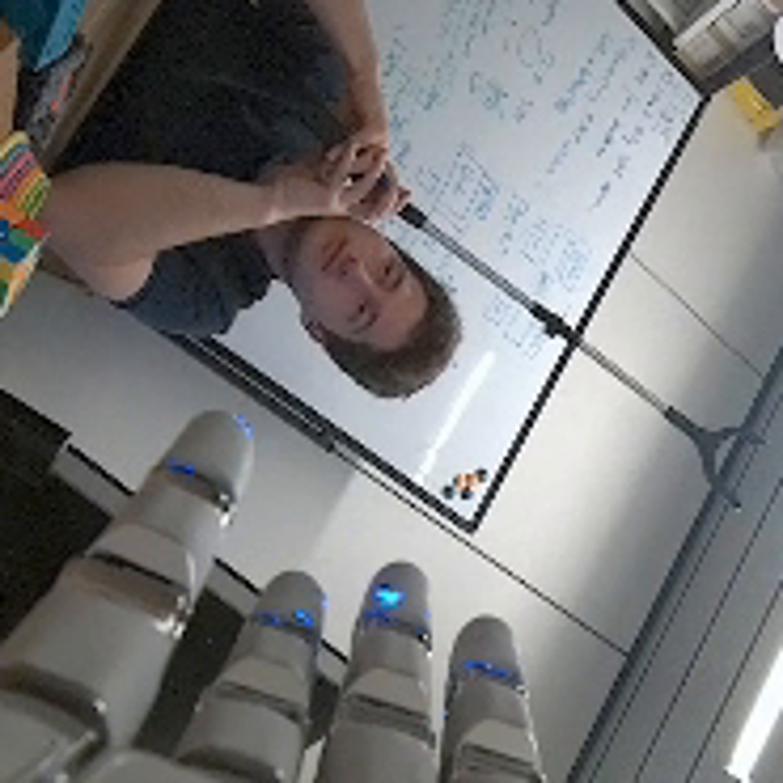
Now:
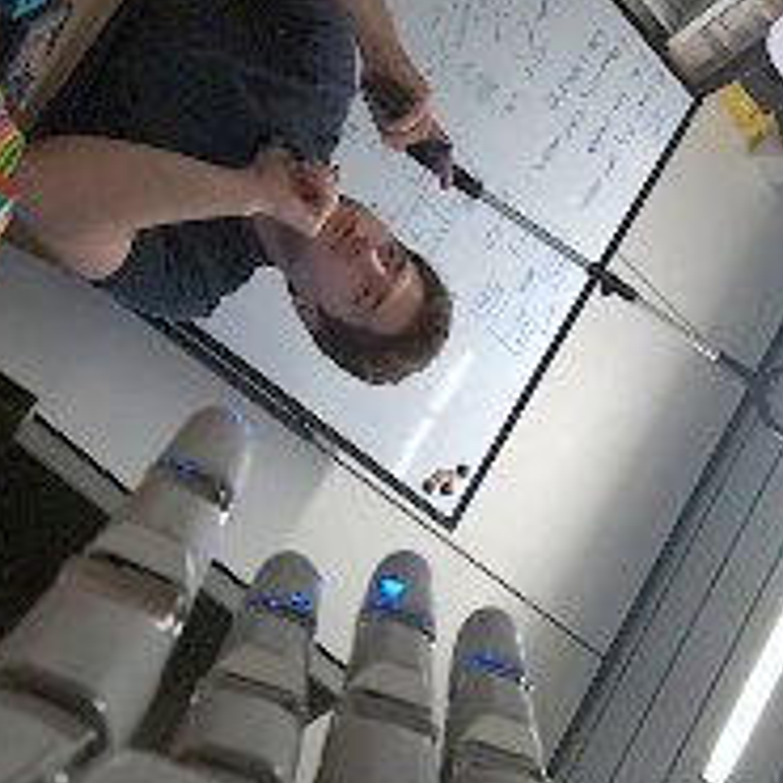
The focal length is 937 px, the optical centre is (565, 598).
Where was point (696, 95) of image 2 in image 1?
[704, 92]
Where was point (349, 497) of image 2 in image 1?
[371, 504]
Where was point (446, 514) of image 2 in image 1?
[467, 518]
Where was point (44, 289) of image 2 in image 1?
[73, 319]
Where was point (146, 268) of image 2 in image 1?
[166, 287]
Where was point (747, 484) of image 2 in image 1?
[764, 479]
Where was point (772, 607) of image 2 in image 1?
out of view
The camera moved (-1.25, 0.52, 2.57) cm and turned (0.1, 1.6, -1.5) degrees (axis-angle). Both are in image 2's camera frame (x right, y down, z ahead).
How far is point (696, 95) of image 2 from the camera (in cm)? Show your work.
Match in image 1: (704, 92)
Lens distortion: small, but non-square pixels can throw off triangulation
Estimated depth ≈ 235.4 cm
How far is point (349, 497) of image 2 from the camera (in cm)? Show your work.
Match in image 1: (371, 504)
Lens distortion: small
Corrected for the turn = (371, 504) rotated by (-0.1, -1.6, 1.5) degrees = (346, 500)
Shift in x = 346 − 349 = -3 px, too small to triangulate
Estimated depth ≈ 216.6 cm
